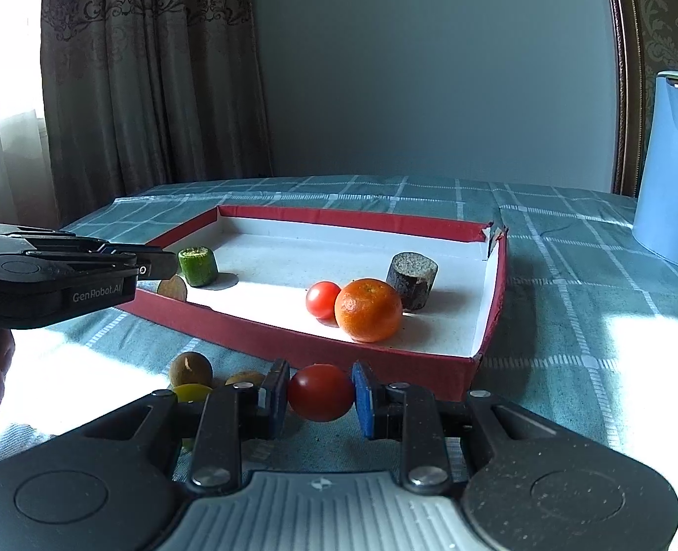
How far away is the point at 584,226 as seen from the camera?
0.400 m

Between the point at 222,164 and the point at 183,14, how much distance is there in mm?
577

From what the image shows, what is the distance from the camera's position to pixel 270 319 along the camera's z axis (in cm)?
26.9

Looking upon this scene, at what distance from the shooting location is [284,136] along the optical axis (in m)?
1.349

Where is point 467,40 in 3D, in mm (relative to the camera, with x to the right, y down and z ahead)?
(384, -685, 876)

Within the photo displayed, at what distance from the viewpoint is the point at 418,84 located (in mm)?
1018

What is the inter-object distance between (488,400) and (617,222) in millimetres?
508

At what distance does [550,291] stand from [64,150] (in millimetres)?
1092

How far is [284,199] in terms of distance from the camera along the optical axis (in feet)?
1.789

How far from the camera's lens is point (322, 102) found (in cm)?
121.0

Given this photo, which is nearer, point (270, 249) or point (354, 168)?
point (270, 249)

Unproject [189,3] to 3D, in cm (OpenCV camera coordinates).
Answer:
(-51.3, -96.8, 96.3)

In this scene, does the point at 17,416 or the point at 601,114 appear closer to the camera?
the point at 17,416

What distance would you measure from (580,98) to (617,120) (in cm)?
13.5

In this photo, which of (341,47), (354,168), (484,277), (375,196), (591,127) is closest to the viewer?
(484,277)

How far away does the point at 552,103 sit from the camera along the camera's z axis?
32.61 inches

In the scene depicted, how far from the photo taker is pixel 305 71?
118.2 centimetres
